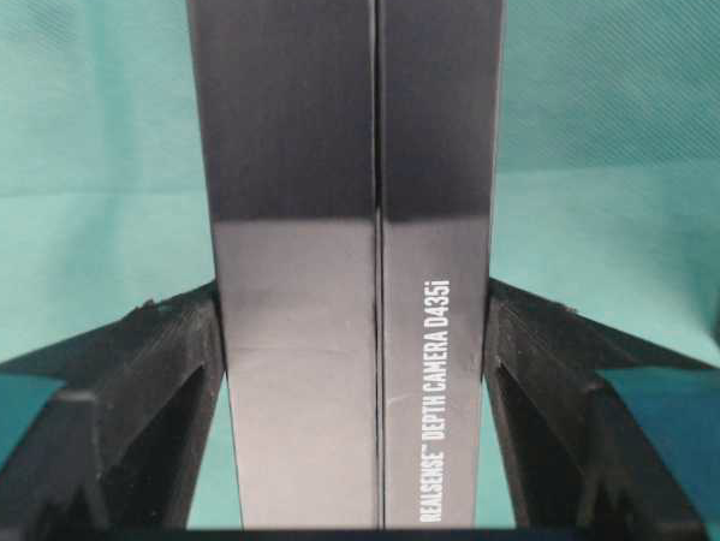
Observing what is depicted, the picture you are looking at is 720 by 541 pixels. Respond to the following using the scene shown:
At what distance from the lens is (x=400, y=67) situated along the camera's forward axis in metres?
0.13

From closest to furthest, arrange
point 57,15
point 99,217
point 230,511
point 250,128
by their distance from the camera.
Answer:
point 250,128
point 57,15
point 99,217
point 230,511

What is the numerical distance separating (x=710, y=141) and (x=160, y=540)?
21.4 cm

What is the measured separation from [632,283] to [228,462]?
0.531ft

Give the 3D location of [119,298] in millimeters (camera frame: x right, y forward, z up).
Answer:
(-81, 257, -10)

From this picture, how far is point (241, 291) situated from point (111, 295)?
0.13 m

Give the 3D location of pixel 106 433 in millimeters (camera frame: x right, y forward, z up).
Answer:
(-32, 97, -21)

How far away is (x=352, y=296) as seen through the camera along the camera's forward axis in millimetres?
143

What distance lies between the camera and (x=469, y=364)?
0.15 metres

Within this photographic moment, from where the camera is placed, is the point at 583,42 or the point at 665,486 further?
the point at 583,42

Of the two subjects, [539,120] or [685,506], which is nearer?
[685,506]

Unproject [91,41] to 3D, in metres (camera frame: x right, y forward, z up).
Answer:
(-0.076, 0.215, 0.065)

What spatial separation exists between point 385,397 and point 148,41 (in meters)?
0.13

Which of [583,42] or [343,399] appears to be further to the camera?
[583,42]

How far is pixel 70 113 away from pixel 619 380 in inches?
7.19

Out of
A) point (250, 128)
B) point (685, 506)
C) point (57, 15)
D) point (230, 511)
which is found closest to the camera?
point (685, 506)

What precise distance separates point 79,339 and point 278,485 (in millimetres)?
56

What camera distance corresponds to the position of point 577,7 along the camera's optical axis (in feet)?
0.71

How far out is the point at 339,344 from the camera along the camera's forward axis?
0.479ft

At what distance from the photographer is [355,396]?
0.15 meters

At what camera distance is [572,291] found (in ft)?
0.85

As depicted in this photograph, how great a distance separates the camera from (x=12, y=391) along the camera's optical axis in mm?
93

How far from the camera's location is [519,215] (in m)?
0.25
